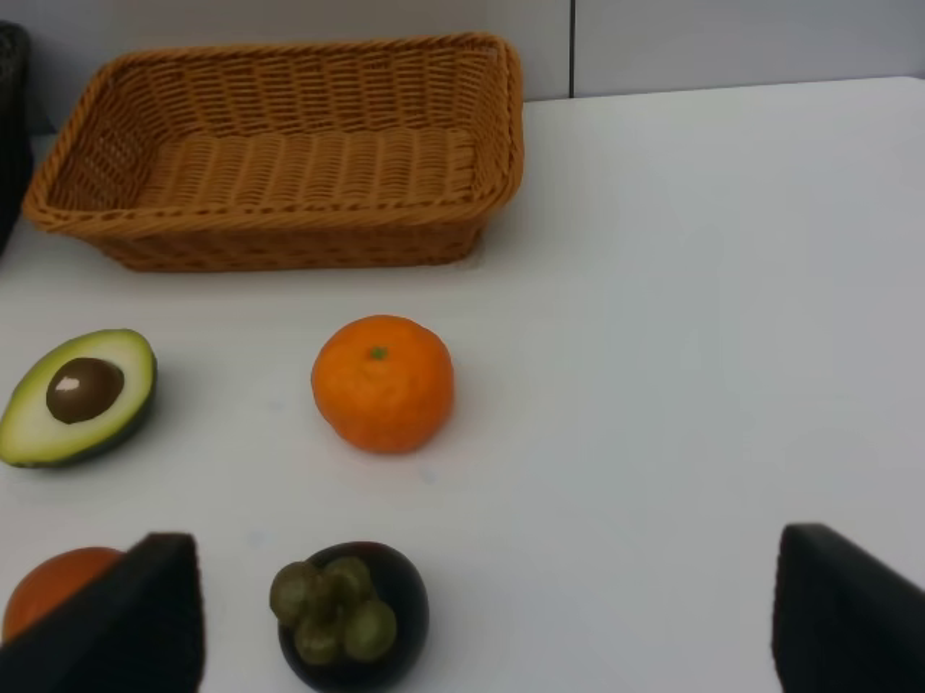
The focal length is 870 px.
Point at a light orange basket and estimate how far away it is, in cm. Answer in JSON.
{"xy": [276, 160], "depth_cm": 65.6}
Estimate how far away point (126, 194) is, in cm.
62.8
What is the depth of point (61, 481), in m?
0.47
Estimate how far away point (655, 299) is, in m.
0.52
